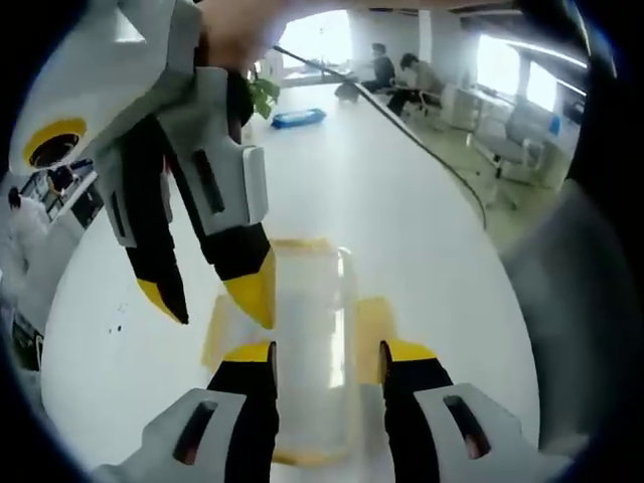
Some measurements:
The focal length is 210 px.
How far off is the white table @ <423, 221> from whoever took this picture in mm?
295 millimetres
So how far away from us is the surface at <352, 269> in this picture in mm?
250 millimetres
Pick the nearer of the surface at <204, 203> and the surface at <308, 119>.
the surface at <204, 203>
In this image, is the surface at <357, 144> over 200 millimetres away from the camera? Reply YES or NO.
YES
